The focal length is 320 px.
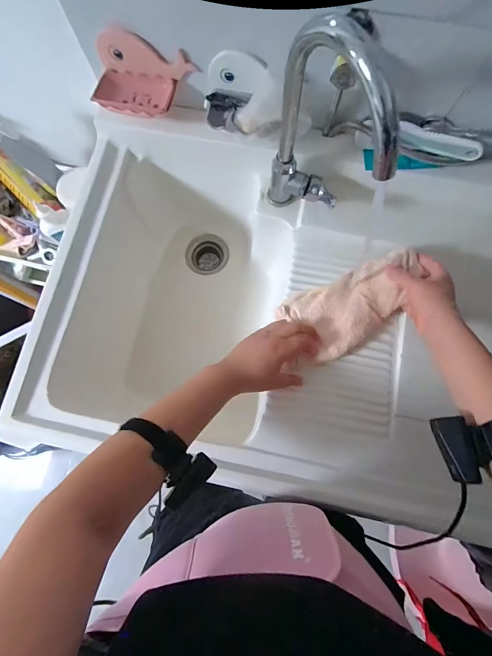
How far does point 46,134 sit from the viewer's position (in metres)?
1.13

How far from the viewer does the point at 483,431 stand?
34.6cm

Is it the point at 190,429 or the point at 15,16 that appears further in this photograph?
the point at 15,16

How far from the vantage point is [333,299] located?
1.755 ft

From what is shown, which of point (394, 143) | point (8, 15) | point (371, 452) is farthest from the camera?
point (8, 15)

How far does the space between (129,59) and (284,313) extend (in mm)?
480

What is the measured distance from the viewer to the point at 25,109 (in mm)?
1075

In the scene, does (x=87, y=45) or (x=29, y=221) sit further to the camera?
(x=29, y=221)

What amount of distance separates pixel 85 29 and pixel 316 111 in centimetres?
38.2

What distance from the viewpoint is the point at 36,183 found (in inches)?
30.49

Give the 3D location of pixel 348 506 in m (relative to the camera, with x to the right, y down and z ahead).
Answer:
(0.155, 0.270, 0.478)

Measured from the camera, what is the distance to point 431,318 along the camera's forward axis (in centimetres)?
42.2

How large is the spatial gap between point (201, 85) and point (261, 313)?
17.94 inches

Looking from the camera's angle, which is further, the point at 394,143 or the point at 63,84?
the point at 63,84

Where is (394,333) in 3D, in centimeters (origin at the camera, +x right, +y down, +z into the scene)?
(25.3, 1.0, 54.1)

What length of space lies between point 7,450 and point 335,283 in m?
1.25

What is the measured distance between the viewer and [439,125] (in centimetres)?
50.4

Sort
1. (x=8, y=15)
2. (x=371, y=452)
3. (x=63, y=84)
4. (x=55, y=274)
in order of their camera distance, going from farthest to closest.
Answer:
1. (x=63, y=84)
2. (x=8, y=15)
3. (x=55, y=274)
4. (x=371, y=452)

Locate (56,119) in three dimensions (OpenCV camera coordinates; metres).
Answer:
(-0.677, -0.746, 1.132)

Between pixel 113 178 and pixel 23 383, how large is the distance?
0.41 metres

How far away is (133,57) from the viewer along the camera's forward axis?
19.92 inches

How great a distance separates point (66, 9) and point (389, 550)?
5.572 ft

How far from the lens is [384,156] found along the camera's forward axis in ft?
1.00
